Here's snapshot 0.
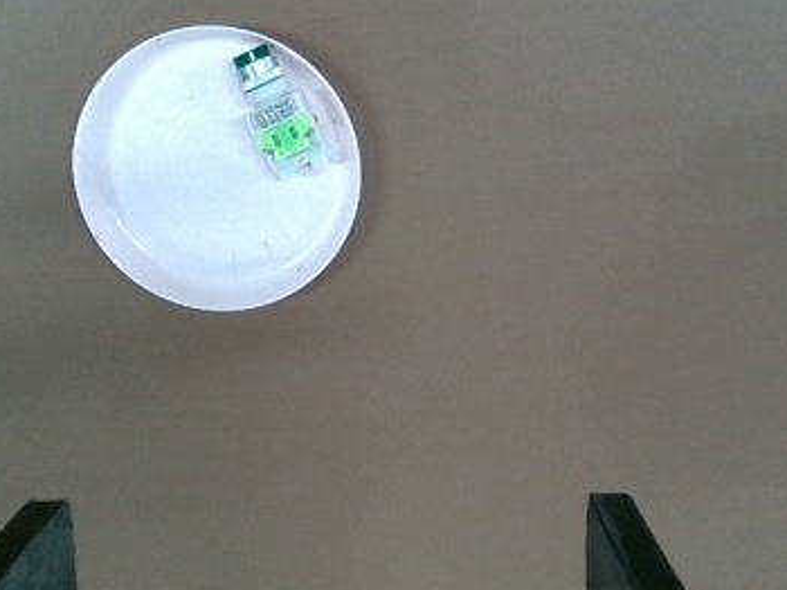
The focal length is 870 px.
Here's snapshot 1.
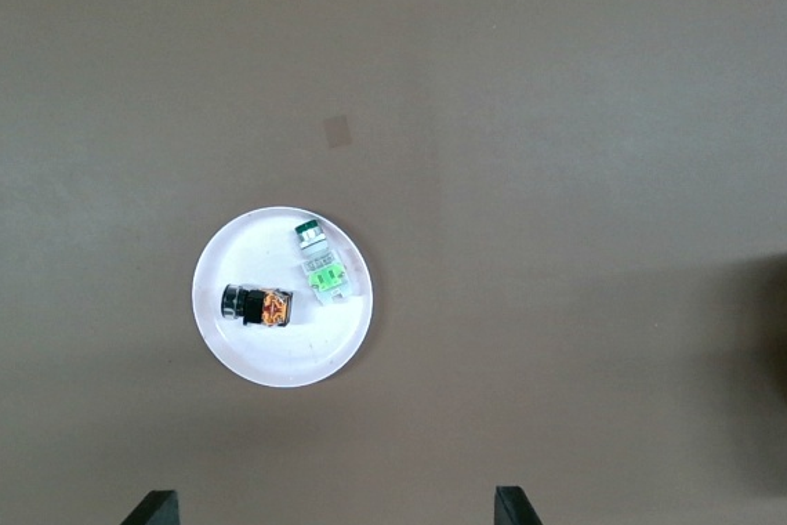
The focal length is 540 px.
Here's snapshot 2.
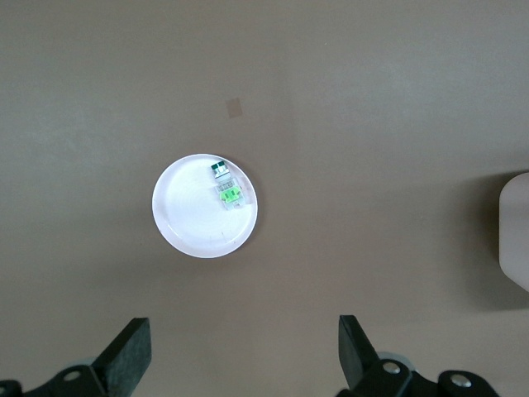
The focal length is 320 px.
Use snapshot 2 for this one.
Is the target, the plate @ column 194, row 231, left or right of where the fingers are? left
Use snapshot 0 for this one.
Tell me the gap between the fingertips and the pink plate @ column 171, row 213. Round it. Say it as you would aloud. forty-four centimetres
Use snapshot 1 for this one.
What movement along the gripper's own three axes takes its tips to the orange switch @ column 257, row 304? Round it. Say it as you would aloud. left by eleven centimetres, up by two centimetres and forward by thirty-seven centimetres
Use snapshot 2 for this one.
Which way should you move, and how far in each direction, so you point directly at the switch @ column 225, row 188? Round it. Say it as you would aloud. left by six centimetres and up by five centimetres
